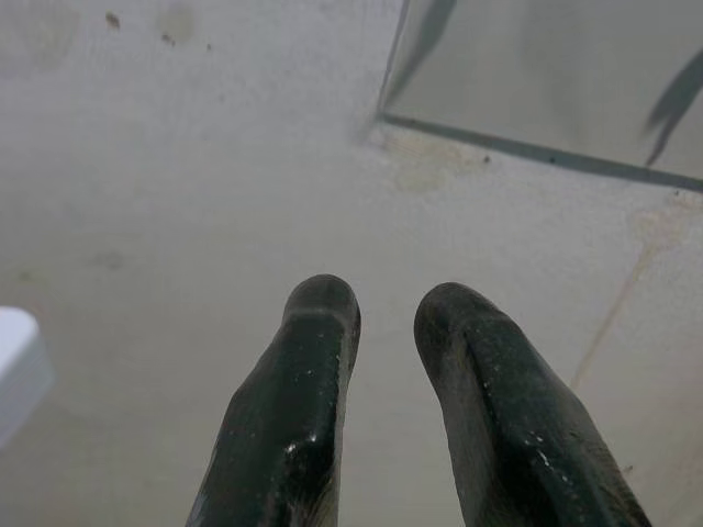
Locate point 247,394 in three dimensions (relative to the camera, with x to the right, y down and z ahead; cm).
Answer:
(-1.6, 1.9, 6.2)

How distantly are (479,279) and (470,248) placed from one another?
3.3cm

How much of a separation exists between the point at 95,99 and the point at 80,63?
0.93 inches

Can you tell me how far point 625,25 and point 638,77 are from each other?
0.125 feet

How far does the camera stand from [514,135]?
0.333 m

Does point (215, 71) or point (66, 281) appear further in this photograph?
point (66, 281)

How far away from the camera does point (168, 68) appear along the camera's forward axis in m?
0.302

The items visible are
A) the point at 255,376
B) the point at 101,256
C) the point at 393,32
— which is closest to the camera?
the point at 255,376

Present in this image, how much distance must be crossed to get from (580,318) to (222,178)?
351 millimetres

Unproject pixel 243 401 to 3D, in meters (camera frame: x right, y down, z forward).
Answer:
(-0.016, 0.020, 0.062)

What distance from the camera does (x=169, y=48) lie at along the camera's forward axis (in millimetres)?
296

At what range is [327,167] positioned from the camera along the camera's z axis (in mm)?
338

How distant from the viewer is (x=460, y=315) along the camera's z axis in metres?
0.081

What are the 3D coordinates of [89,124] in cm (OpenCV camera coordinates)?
(-19.8, -10.0, 31.9)

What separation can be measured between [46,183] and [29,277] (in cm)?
9.5

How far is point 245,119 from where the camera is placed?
0.319 m

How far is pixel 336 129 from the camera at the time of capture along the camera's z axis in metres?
0.325

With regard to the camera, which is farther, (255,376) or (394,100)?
(394,100)

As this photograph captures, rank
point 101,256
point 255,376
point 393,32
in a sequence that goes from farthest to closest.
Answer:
point 101,256 → point 393,32 → point 255,376

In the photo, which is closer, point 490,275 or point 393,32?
point 393,32

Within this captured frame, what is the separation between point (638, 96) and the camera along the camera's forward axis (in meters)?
0.323

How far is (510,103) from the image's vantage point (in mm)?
321

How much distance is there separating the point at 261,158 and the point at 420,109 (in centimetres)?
12.2
